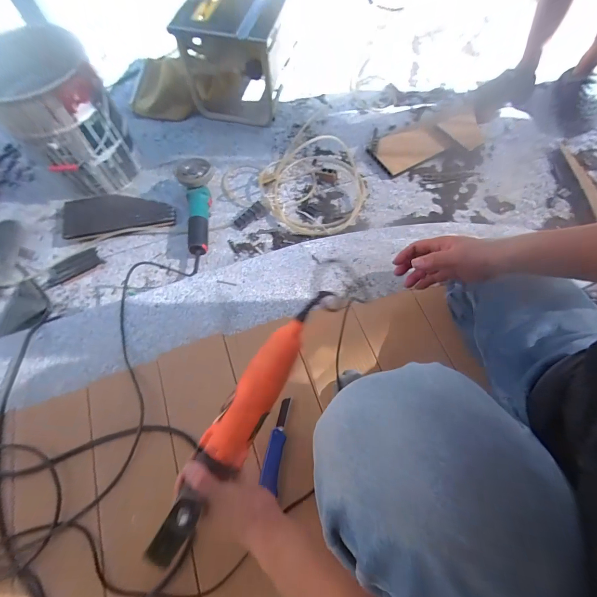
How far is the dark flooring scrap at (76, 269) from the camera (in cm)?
86.8
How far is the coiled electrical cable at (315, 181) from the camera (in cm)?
97.0
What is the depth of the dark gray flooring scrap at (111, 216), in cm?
93.6
